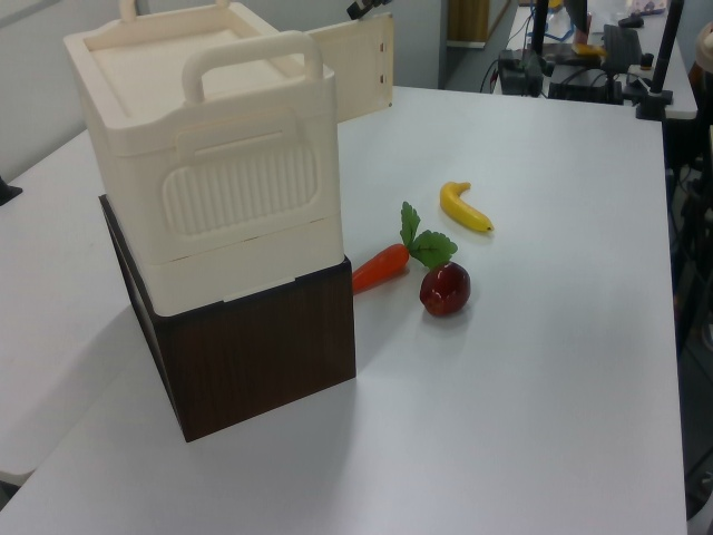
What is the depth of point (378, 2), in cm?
105.9
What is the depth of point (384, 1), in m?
1.070
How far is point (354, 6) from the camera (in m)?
1.063
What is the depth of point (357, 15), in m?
1.074
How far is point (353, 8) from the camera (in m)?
1.068
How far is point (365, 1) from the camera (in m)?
1.027
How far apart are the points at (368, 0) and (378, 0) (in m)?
0.030
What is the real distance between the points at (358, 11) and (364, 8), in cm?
1.2
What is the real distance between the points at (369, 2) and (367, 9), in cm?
3.1
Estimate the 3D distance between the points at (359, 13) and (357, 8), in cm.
1.1
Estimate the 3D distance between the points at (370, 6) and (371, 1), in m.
0.010
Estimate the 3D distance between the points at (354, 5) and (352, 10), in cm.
0.9
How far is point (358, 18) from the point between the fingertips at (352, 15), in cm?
1.2
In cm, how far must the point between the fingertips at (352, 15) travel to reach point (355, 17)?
1.3
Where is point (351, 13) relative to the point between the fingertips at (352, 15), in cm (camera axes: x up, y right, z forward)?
-0.3, -0.2, -1.3
